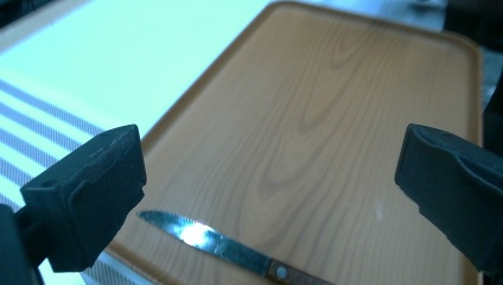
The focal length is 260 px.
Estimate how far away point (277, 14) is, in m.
0.373
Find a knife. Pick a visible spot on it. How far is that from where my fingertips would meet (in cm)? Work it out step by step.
Where the fingertips would meet: at (274, 147), depth ≈ 11.2 cm
Knife: at (220, 244), depth ≈ 18.6 cm
Ahead = object depth − fingertip depth = 18.6 − 11.2 = 7.4 cm
Right of the fingertips ≈ -3.3 cm
Down from the fingertips ≈ 7.1 cm
Total distance = √(ahead² + right² + down²) = √(7.4² + (-3.3)² + 7.1²) = 10.8 cm
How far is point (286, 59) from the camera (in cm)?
31.2
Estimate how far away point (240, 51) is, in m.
0.323
